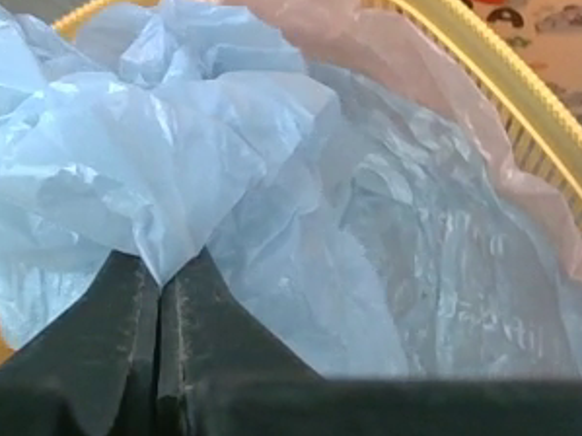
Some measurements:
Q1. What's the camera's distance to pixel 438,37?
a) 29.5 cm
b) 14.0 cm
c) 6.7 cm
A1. a

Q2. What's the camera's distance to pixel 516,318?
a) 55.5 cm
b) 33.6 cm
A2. b

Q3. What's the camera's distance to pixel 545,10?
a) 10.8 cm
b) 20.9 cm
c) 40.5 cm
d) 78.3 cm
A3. c

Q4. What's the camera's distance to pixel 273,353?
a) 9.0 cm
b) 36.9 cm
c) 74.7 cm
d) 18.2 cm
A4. a

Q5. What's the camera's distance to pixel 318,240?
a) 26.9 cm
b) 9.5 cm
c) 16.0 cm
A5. c

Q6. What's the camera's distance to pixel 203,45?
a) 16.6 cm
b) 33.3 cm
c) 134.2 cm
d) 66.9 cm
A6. a

